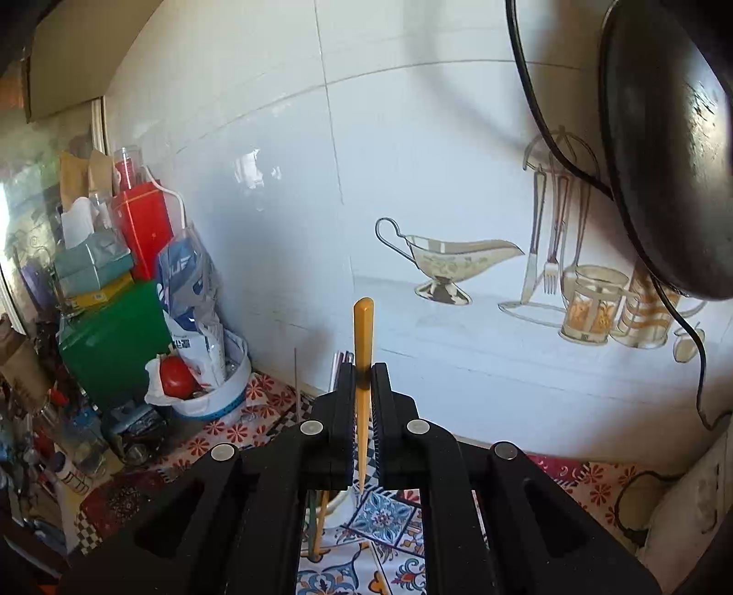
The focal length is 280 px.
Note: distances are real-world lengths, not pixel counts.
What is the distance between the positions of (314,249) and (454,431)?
0.299 metres

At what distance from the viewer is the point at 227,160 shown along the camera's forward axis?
30.9 cm

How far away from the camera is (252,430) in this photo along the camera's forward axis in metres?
0.418

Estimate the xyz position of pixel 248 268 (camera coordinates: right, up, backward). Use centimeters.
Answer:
(-16.2, 5.0, -39.5)

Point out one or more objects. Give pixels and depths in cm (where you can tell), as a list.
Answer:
- red tin (141, 228): 41.6 cm
- dark pan (664, 151)
- white bowl (215, 403): 39.7 cm
- yellow chopstick (363, 333): 10.5 cm
- cup (336, 501): 24.4 cm

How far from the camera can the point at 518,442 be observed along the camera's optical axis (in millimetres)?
293

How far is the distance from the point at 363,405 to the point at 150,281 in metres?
0.532

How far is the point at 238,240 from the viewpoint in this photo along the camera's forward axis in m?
0.375

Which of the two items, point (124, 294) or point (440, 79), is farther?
point (124, 294)

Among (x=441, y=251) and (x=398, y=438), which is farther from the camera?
(x=441, y=251)

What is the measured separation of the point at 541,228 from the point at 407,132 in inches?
5.14

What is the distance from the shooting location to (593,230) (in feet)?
0.511

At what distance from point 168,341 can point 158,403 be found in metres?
0.173

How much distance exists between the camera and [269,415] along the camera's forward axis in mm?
423

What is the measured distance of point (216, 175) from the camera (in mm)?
334

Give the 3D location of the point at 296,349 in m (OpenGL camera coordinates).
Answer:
(-0.096, -0.074, -0.432)

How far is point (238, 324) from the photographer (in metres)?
0.492

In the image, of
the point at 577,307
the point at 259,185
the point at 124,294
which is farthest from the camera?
the point at 124,294
